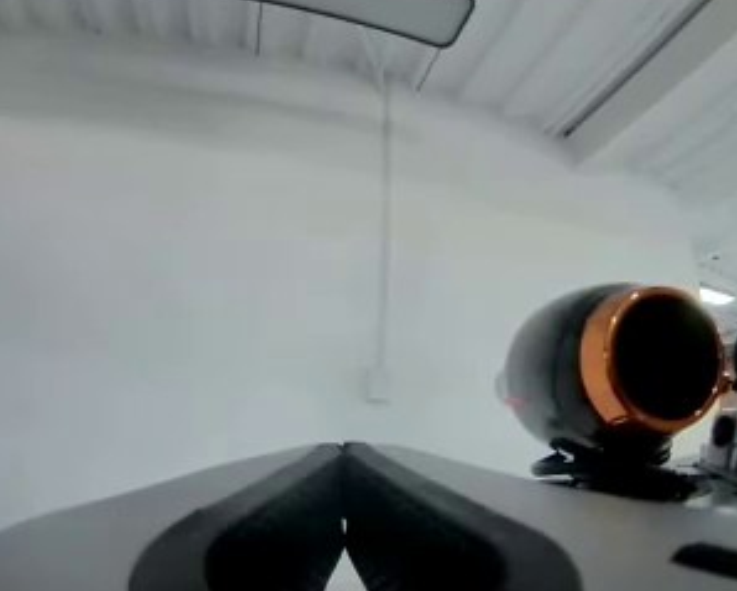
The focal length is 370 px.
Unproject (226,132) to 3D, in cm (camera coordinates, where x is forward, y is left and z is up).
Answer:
(116.7, 49.0, 56.5)

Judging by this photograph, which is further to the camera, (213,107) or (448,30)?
(213,107)

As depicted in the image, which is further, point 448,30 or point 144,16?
point 144,16

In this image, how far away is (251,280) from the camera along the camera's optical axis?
41.43 inches

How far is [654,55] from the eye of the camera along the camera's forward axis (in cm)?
115.3

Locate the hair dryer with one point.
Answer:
(624, 372)

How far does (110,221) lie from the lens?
0.970 metres

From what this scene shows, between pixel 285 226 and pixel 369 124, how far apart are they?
0.559 meters

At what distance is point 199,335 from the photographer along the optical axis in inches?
38.06

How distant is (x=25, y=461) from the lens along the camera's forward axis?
72.7cm

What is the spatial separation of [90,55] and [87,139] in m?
0.462

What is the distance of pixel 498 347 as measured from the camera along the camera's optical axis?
1.230 metres

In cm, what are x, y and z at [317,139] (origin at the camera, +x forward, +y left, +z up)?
(126.3, 17.9, 56.1)

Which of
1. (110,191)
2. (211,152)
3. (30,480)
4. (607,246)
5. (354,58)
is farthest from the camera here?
(607,246)

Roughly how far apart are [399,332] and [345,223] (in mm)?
391

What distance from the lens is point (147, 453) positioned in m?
0.841

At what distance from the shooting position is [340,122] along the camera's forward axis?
51.73 inches

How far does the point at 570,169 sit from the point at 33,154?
87.97 inches
